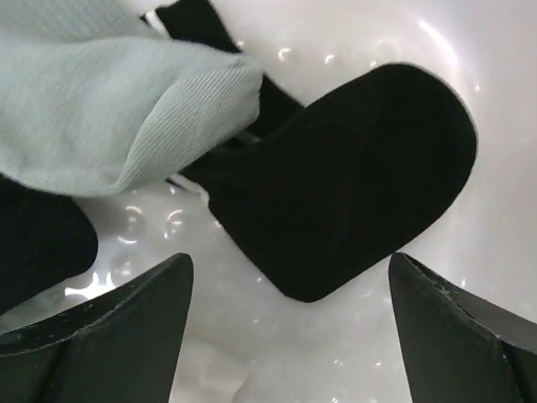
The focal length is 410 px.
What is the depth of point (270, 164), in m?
0.13
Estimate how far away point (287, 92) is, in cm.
15.5
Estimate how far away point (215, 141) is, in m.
0.11
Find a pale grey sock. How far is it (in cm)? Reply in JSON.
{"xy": [79, 113], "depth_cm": 10.9}
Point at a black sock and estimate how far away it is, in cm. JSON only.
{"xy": [353, 176], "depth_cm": 14.1}
